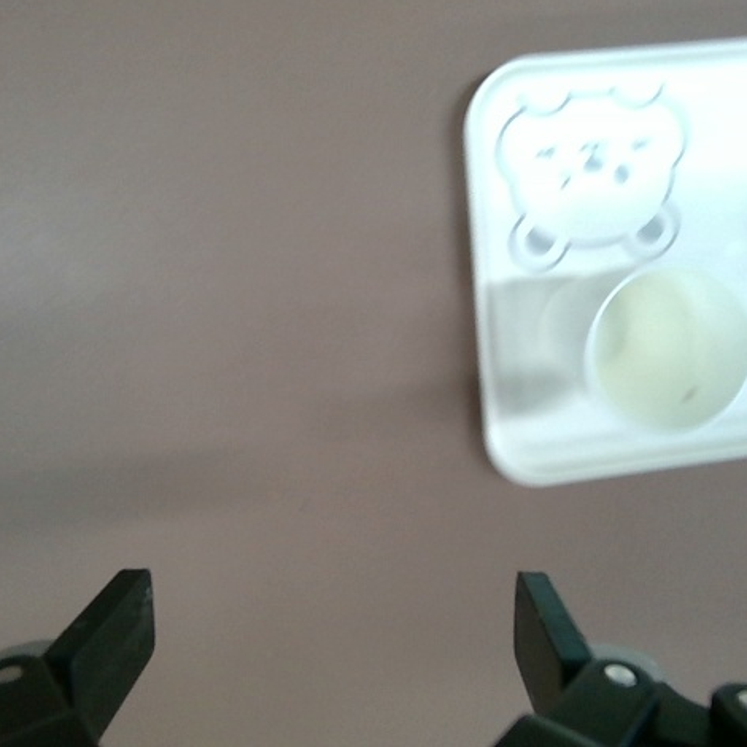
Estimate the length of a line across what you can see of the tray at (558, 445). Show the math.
Real size ≈ 22.8 cm
Edge pixels: (665, 46), (697, 463)
Size in the image = √((697 − 665)² + (463 − 46)²) = 418 px
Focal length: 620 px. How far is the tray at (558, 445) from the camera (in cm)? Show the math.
Depth = focal length × real size ÷ size in the image = 620 × 22.8 ÷ 418 = 33.8 cm
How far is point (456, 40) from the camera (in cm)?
30.5
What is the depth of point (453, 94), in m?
0.310
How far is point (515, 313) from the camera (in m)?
0.333
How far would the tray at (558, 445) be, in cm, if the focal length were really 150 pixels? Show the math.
Depth = focal length × real size ÷ size in the image = 150 × 22.8 ÷ 418 = 8.2 cm
